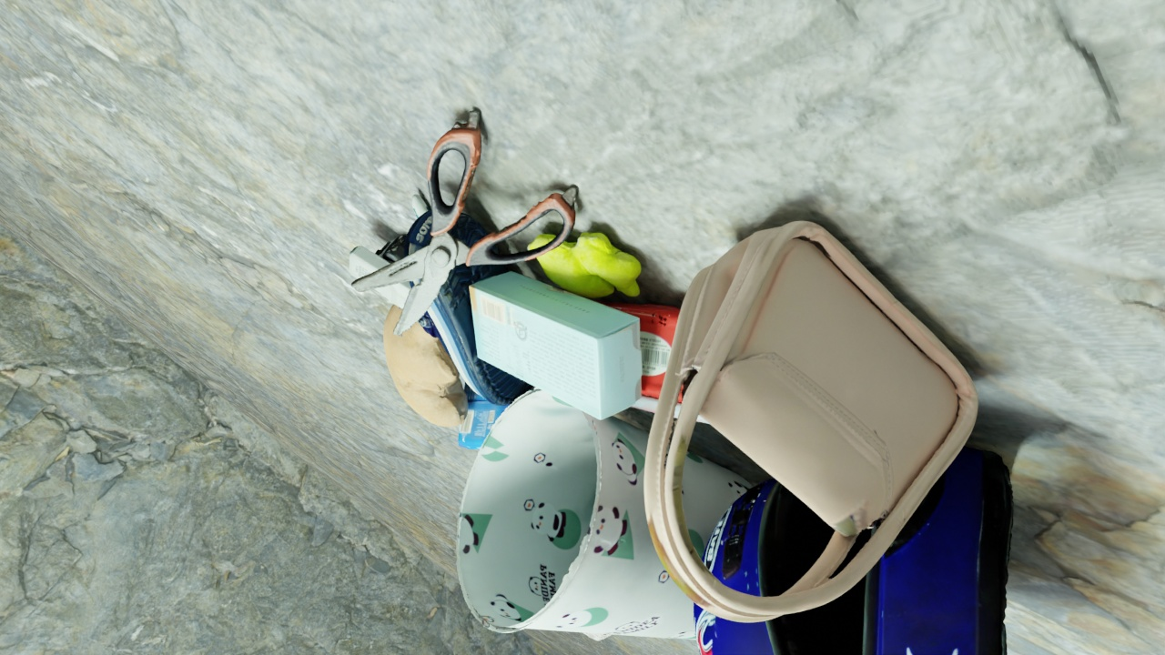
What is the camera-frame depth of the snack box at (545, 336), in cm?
71.8
